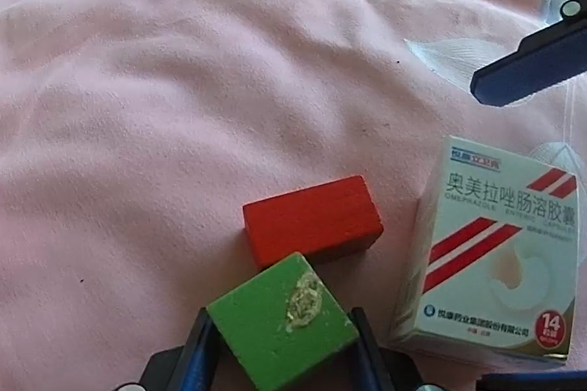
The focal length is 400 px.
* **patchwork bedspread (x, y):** Patchwork bedspread not found.
* **pink floral bedspread (x, y):** <126, 66>
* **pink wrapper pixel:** Pink wrapper not found.
* **grip width for the green block (millimetres):** 29
* **the red block range from camera (millimetres):** 114
